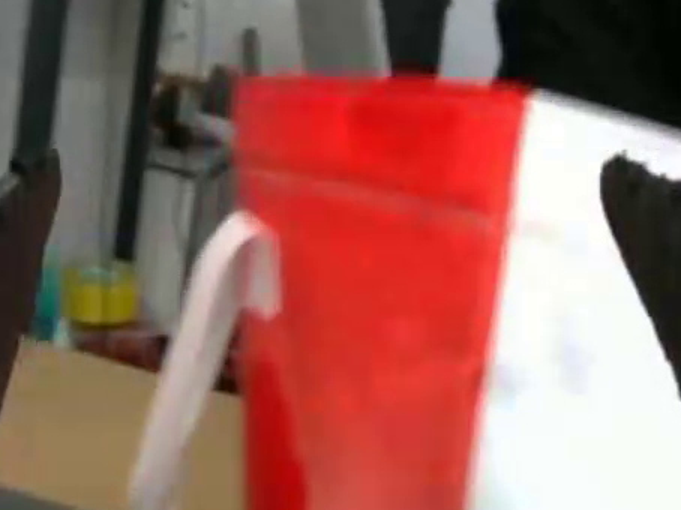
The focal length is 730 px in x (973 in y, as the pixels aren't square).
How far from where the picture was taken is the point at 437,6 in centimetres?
189.9

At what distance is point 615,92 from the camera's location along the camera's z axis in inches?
36.39

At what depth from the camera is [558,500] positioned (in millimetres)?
190

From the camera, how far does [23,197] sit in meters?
0.113

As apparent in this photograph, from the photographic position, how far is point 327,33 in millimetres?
1880

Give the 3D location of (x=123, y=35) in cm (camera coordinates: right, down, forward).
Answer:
(-40.5, -30.7, 131.5)

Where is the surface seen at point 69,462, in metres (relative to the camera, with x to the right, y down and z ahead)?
(-0.244, 0.140, 0.649)

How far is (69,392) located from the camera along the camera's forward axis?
0.752m

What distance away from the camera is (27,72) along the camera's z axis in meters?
0.911

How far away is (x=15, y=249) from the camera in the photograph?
0.111 metres

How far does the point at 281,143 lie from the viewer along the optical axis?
9.71 inches
